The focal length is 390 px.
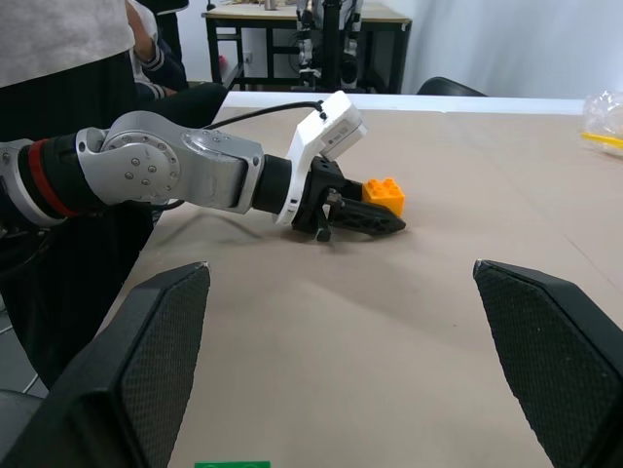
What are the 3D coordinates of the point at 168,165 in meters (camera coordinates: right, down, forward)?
(-0.095, -0.047, 0.266)

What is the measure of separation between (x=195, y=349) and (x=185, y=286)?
0.053ft

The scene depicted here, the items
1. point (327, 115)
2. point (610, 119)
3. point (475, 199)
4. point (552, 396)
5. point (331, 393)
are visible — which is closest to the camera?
point (552, 396)

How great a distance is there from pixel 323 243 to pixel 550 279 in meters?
0.264

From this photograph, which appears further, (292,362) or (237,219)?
(237,219)

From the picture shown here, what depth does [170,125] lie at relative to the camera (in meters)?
0.281

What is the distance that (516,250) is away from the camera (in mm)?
335

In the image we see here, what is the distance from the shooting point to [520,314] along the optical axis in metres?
0.081

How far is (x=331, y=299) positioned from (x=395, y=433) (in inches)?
4.08

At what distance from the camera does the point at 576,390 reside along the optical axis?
0.214ft

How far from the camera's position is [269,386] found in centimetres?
21.7

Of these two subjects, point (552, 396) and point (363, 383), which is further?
point (363, 383)

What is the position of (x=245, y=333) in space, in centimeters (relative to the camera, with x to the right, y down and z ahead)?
(-3.9, 6.5, 24.9)

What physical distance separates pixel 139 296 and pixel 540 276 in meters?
0.080

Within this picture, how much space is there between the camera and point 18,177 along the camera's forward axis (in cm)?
25.7

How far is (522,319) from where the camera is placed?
0.265 ft

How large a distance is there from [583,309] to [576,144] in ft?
2.032

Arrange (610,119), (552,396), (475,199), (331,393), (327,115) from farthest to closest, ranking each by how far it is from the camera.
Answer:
(610,119) → (475,199) → (327,115) → (331,393) → (552,396)

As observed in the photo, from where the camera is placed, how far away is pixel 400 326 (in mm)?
257

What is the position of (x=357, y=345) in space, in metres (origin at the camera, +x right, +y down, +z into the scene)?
(0.033, 0.071, 0.243)

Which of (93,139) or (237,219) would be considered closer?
(93,139)

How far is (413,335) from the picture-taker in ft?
0.819

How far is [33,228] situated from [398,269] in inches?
11.01
